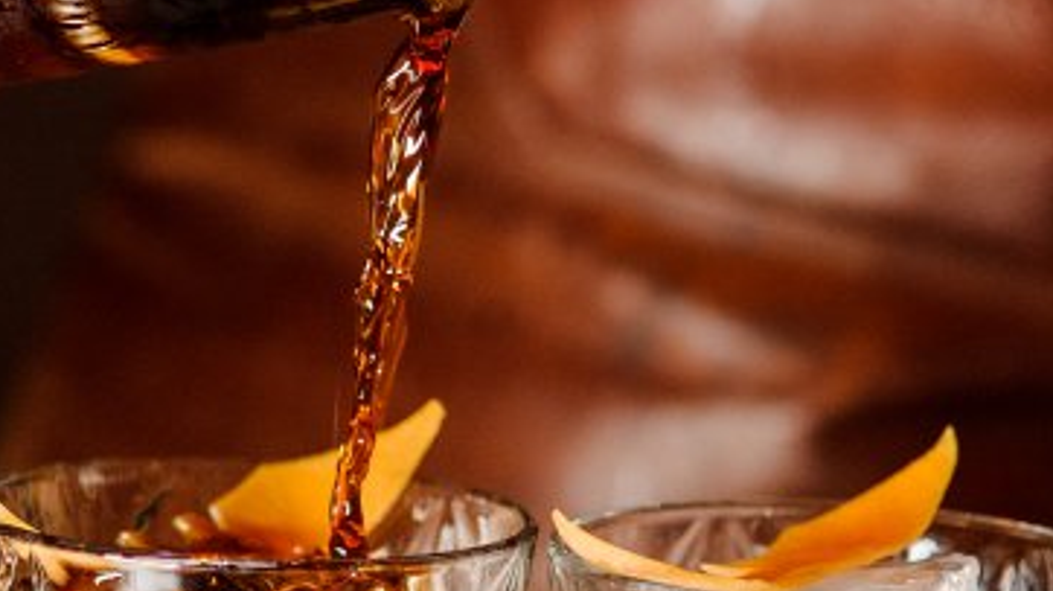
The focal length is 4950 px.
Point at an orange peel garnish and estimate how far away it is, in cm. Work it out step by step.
Position in the image: (798, 542)
Opposite edges: (594, 569), (941, 505)
Size in pixels = √((941 - 594)² + (569 - 505)²) = 353 px
Physical size ≈ 5.2 cm
Depth = focal length × physical size / size in pixels = 4950 × 5.2 / 353 = 72.9 cm
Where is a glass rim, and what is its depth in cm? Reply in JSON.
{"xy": [949, 519], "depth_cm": 75.0}
